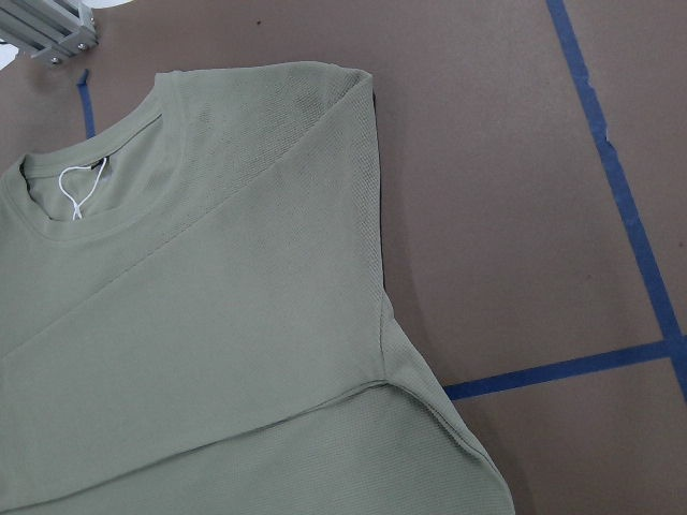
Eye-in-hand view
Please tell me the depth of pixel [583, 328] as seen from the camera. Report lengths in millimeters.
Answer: approximately 309 millimeters
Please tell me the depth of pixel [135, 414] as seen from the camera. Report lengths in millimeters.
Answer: approximately 401 millimeters
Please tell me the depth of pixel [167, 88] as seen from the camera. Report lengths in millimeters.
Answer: approximately 433 millimeters
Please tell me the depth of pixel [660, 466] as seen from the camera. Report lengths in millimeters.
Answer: approximately 287 millimeters
